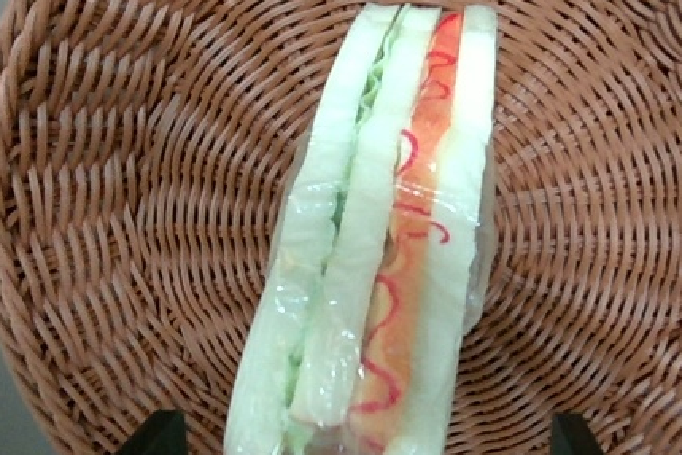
Measured at the fingertips, my distance to the plastic-wrapped triangular sandwich at (377, 336) is four centimetres.
